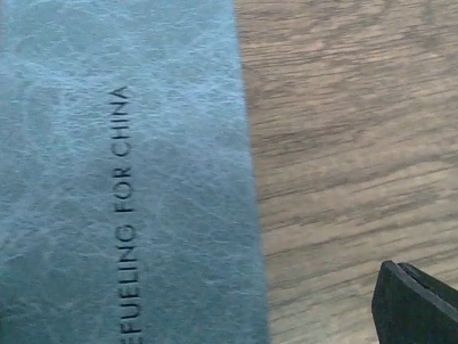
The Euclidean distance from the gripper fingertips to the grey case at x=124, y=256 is 2 centimeters.
